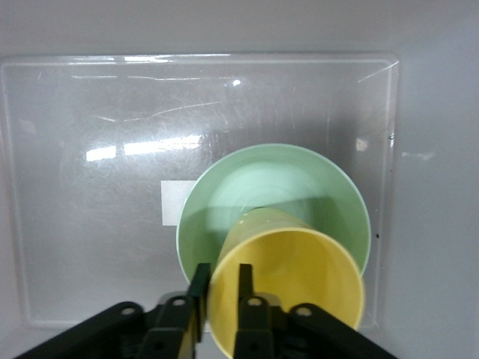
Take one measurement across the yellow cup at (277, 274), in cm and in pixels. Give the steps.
Actual size ≈ 7.1 cm
Endpoints: (208, 291), (351, 258)
Size in pixels = √((351 − 208)² + (291 − 258)²) = 147 px
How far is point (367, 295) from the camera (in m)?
0.233
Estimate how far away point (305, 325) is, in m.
0.102
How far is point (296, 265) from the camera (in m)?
0.204
